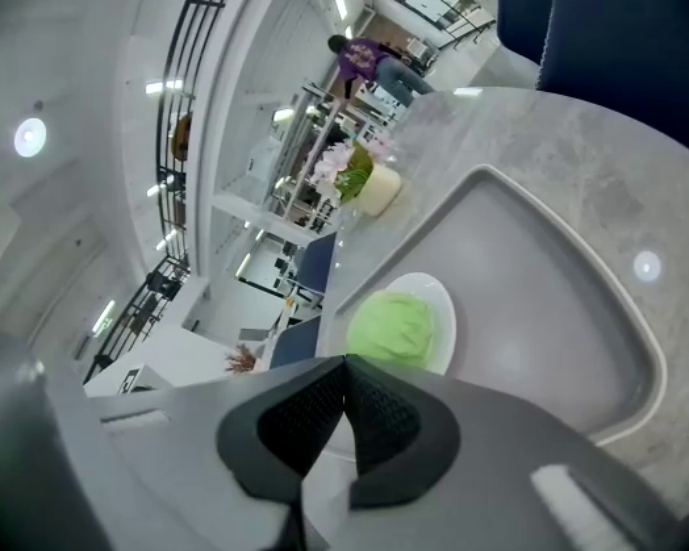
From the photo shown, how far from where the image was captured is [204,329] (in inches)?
170.35

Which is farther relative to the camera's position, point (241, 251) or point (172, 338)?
point (241, 251)

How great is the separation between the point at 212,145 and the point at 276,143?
0.96 metres

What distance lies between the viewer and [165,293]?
4.10 meters

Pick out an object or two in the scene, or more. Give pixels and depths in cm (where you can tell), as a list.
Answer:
- round green cabbage (391, 328): 18.6 cm
- small white dish (442, 304): 20.1 cm
- grey tray (562, 312)

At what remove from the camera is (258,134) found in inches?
124.28

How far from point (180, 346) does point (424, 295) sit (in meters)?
4.09

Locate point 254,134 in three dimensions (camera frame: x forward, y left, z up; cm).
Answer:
(302.3, 172.7, 262.5)

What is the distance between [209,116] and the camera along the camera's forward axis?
74.13 inches

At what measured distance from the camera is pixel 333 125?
228.7cm

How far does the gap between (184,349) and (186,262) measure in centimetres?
269.5

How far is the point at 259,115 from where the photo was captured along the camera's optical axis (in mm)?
2759

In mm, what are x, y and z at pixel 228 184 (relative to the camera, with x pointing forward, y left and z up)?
(3169, 2192, 1661)

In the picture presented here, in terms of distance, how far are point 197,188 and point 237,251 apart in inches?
101.99

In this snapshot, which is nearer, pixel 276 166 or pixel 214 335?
pixel 276 166

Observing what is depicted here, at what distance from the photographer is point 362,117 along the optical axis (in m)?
2.00

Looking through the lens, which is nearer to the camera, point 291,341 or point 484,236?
point 484,236

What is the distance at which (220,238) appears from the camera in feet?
13.43
